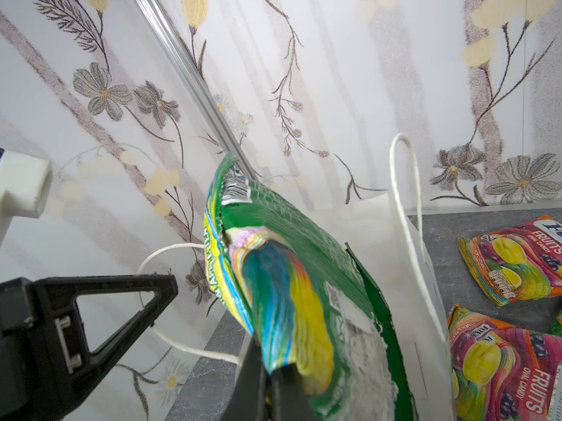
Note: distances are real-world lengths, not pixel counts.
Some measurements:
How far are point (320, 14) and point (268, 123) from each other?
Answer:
239 mm
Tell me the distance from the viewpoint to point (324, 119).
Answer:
546 mm
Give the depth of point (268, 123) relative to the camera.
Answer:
606 mm
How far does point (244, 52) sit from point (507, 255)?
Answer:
588 mm
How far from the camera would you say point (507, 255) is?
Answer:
376 mm
